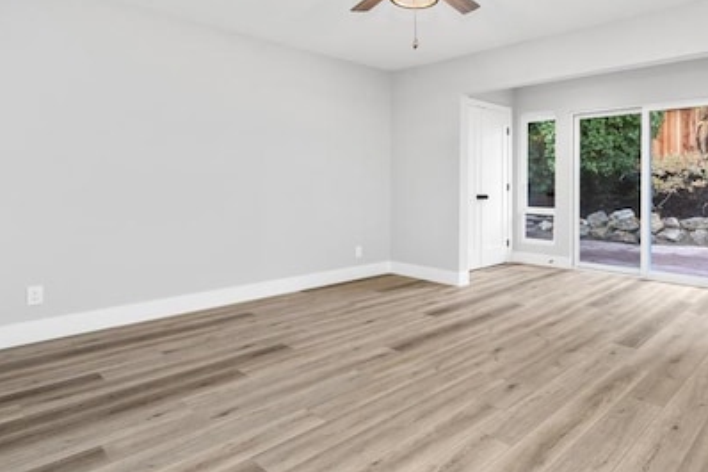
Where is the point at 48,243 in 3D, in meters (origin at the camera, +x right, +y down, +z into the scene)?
(-2.17, 0.02, 3.93)

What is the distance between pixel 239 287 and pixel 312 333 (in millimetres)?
1352

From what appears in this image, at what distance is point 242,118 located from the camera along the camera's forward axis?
187 inches

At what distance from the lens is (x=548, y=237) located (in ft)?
20.5

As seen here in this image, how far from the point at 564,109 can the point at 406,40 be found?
271 cm

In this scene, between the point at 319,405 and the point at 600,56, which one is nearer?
the point at 319,405

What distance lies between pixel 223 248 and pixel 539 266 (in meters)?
4.08

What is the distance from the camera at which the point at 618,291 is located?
15.5 feet

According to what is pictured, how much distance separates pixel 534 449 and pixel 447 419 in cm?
46

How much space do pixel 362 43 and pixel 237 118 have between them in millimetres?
1447

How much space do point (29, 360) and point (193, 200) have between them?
5.33ft

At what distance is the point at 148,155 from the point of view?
4.29 m

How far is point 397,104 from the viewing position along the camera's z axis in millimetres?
5829

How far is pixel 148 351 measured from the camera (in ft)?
11.9

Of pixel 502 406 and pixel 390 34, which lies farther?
pixel 390 34

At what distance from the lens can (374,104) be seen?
5745 millimetres

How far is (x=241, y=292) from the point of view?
4917 mm

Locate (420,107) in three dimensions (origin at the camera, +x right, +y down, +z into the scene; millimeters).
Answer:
(843, -1580, 5546)

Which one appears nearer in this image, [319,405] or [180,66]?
[319,405]

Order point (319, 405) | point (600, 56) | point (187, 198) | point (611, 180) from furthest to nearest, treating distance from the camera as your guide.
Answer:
point (611, 180) → point (187, 198) → point (600, 56) → point (319, 405)

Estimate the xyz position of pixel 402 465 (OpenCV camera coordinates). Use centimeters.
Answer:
(23, 93, 203)

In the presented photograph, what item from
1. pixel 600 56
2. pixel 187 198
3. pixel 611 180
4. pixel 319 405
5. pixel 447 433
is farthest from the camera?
pixel 611 180

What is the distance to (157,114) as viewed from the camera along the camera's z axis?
4288mm
